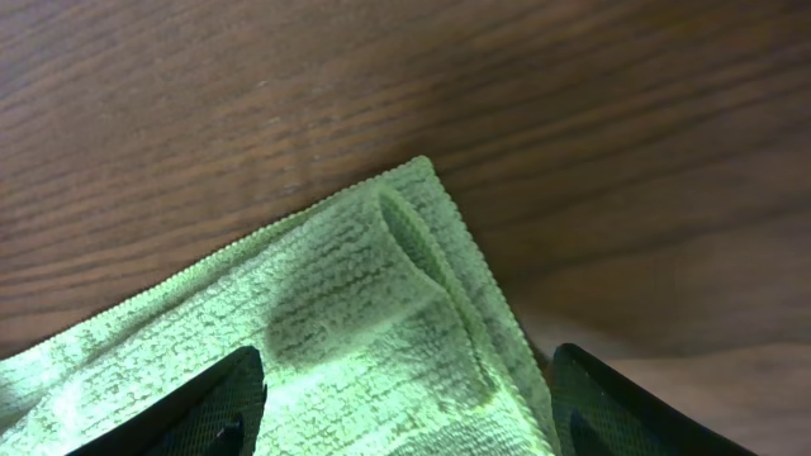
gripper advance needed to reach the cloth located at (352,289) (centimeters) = 2.8
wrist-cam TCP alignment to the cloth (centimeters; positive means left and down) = [+1.4, -0.6]
